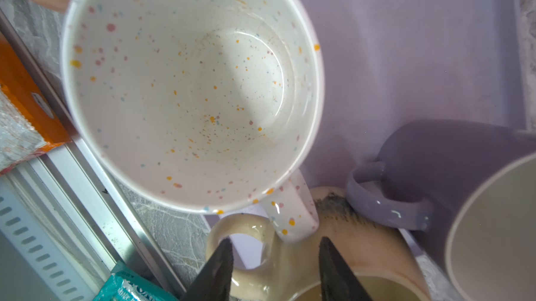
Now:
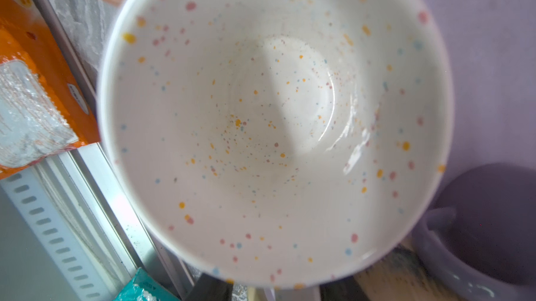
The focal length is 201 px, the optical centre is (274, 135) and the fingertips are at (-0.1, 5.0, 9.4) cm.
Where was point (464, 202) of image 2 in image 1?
[390, 155]
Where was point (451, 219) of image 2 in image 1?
[381, 171]
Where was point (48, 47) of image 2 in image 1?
[10, 61]
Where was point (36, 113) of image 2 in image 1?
[3, 121]
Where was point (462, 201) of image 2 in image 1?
[389, 155]
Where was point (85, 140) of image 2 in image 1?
[50, 140]
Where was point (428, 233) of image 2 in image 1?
[355, 183]
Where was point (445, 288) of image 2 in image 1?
[365, 218]
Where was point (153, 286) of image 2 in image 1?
[131, 275]
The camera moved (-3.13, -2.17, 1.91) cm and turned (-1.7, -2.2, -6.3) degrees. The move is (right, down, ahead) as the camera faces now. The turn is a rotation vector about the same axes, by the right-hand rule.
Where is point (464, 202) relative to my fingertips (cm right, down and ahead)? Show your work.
Match in image 1: (390, 155)
Lens distortion: small
Corrected for the turn = (390, 155) rotated by (1.7, 2.2, 6.3) degrees = (397, 163)
Disparity in x = 397 - 464 = -67 px
Pixels from centre = 397 - 274 = 123 px
Depth = (focal length * move right - pixels from centre * move ahead) / disparity = (201 * (-3.13) - 123 * 1.91) / (-67) = (-629.13 - 234.93) / (-67) = -864.06 / (-67) = 12.9 cm
Right of the camera ≈ 12.2 cm
Down from the camera ≈ 4.0 cm
From the fingertips = (right, down, depth) - fingertips = (12.2, 4.0, 12.9) - (-0.1, 5.0, 9.4) = (12.3, -1.0, 3.5) cm
Between the fingers? no
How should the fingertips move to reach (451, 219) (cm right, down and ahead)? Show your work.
Match in image 1: (381, 171)
Lens distortion: small
Corrected for the turn = (381, 171) rotated by (1.7, 2.2, 6.3) degrees = (386, 178)
Disparity in x = 386 - 451 = -65 px
Pixels from centre = 386 - 274 = 112 px
Depth = (focal length * move right - pixels from centre * move ahead) / disparity = (201 * (-3.13) - 112 * 1.91) / (-65) = (-629.13 - 213.92) / (-65) = -843.05 / (-65) = 13.0 cm
Right of the camera ≈ 11.5 cm
Down from the camera ≈ 5.1 cm
From the fingertips = (right, down, depth) - fingertips = (11.5, 5.1, 13.0) - (-0.1, 5.0, 9.4) = (11.6, 0.1, 3.6) cm
Between the fingers? no
